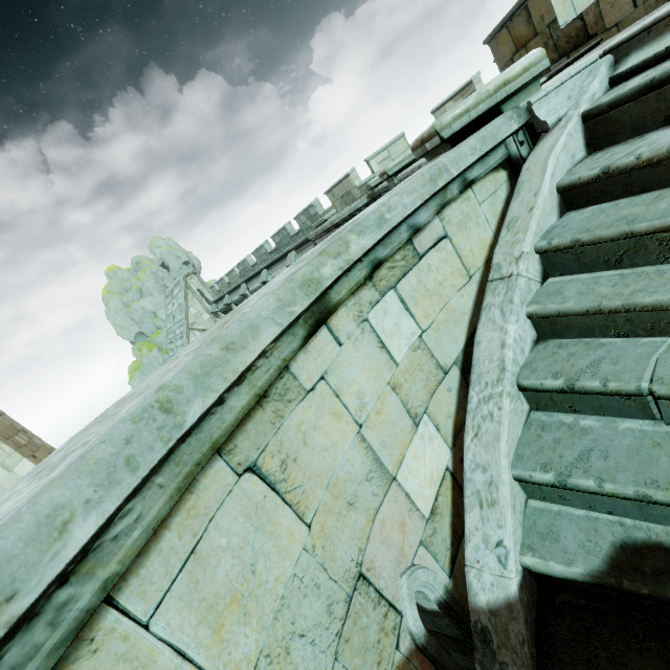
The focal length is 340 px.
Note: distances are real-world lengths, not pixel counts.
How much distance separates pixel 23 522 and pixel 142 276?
4948cm

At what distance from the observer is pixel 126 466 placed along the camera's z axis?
920 mm

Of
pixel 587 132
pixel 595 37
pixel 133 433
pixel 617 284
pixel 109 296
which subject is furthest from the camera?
pixel 109 296

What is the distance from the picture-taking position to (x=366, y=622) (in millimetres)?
1564

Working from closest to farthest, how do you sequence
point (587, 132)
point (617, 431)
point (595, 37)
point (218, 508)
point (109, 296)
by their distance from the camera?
point (218, 508), point (617, 431), point (587, 132), point (595, 37), point (109, 296)

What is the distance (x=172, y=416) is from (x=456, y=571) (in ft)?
7.10

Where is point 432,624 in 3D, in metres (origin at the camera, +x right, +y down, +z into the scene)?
(0.64, 1.89, 2.19)

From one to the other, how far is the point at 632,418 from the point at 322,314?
181cm

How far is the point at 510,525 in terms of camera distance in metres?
1.91

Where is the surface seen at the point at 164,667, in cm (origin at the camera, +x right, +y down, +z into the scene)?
(-48, 93, 94)

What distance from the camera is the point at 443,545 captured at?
2156mm

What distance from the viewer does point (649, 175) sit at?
2.00 meters

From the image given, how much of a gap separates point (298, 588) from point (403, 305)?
1.70 m

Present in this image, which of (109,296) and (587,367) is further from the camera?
(109,296)

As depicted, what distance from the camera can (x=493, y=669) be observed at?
5.62ft

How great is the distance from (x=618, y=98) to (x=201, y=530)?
11.1ft

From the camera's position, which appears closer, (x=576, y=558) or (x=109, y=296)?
(x=576, y=558)

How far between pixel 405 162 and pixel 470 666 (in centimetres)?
615

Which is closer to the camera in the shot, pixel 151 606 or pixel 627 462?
pixel 151 606

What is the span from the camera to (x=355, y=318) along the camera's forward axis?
2.04 meters

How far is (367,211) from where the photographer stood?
2.40 metres

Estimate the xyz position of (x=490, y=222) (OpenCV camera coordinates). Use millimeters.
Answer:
(1304, -944, 2811)

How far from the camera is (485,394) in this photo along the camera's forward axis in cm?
226
